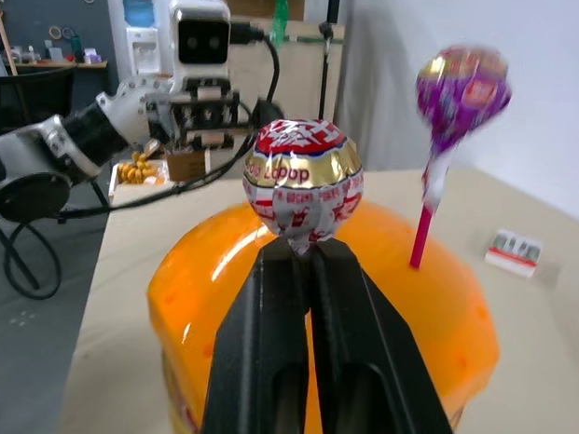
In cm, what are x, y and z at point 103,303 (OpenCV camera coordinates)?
(-20.2, 9.4, 39.3)

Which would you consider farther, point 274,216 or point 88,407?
point 88,407

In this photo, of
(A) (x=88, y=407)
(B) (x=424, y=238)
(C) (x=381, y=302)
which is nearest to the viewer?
(C) (x=381, y=302)

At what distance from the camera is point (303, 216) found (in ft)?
0.26

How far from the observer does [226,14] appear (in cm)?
27.6

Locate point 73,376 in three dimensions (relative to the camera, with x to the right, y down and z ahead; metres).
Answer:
(-0.188, 0.139, 0.314)

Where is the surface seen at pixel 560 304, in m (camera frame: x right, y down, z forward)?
(0.339, 0.109, 0.462)

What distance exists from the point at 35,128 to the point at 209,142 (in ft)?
0.54

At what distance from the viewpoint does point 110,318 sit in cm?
37.7

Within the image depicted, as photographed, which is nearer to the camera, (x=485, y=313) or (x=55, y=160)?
(x=485, y=313)

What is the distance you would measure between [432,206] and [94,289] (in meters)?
0.40

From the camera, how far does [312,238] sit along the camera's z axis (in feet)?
0.28

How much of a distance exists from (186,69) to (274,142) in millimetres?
247

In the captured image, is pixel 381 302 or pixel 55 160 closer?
pixel 381 302

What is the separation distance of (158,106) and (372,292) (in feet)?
0.88

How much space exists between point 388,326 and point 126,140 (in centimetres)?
34.3

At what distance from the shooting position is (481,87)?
11.7 cm

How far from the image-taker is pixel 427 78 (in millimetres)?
122

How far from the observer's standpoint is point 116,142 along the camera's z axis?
0.34 metres

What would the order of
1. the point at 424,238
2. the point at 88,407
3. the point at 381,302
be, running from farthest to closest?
the point at 88,407 > the point at 424,238 > the point at 381,302

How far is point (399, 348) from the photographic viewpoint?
2.49 inches

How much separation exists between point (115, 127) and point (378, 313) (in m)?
0.34

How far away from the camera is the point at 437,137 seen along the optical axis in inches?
5.01
